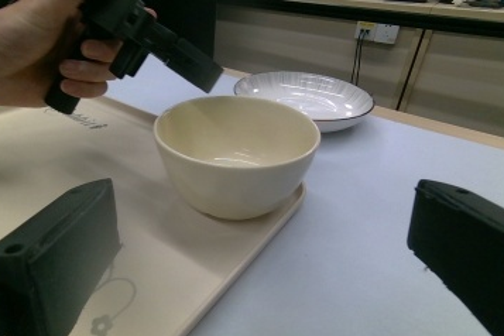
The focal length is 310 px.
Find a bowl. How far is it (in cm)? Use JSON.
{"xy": [236, 141], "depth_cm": 29.3}
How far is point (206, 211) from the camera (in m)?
0.227
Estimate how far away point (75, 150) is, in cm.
31.2
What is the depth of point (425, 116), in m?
1.374
